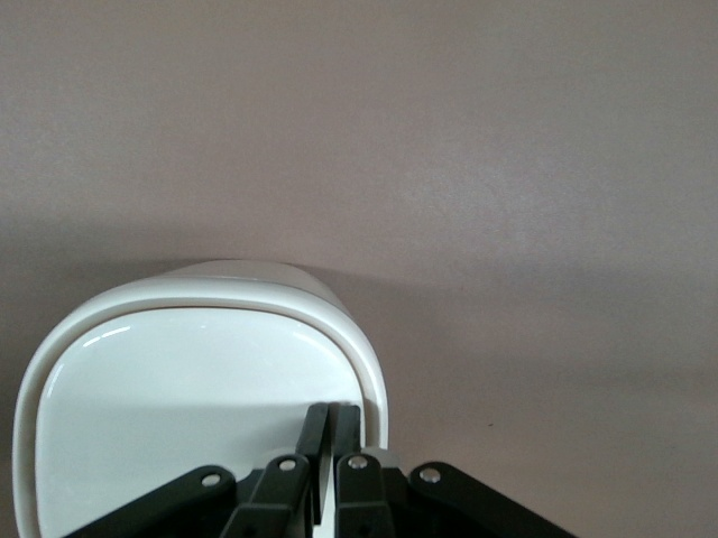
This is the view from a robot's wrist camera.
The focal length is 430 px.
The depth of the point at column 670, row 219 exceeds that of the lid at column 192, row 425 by 162mm.
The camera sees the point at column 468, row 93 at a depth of 284mm.
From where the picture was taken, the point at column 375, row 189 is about 284mm away.
